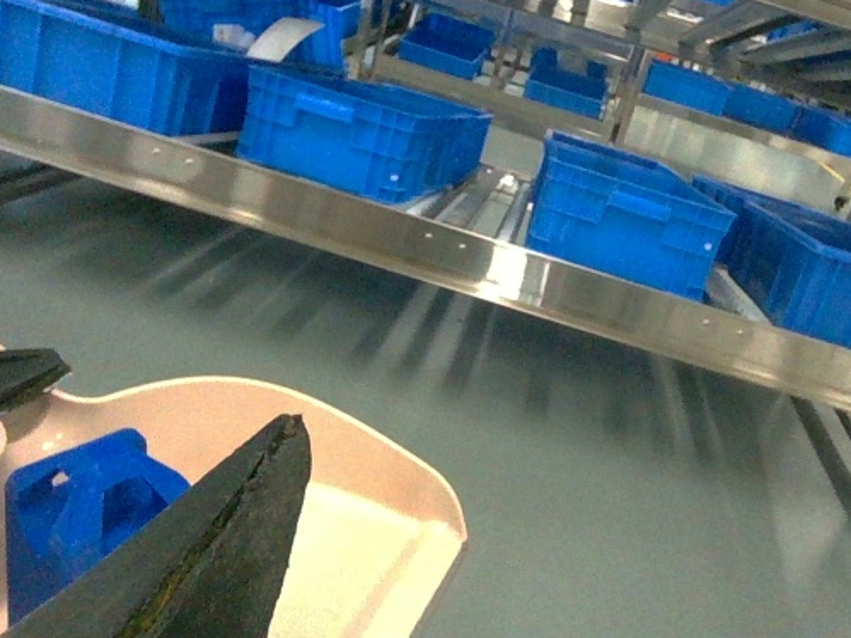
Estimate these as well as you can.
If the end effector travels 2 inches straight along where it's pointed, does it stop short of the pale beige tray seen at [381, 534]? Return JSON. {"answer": true}
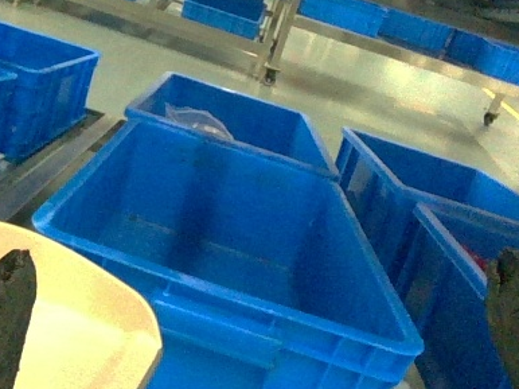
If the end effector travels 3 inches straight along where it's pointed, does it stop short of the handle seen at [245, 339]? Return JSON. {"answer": true}
